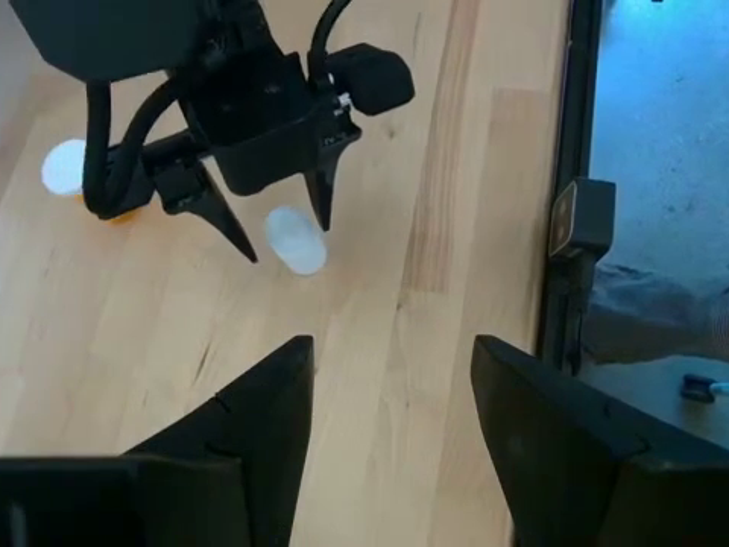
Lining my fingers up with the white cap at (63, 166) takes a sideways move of 23 cm left.
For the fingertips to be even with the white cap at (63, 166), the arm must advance 28 cm.
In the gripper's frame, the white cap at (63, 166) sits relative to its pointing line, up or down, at 1 cm up.
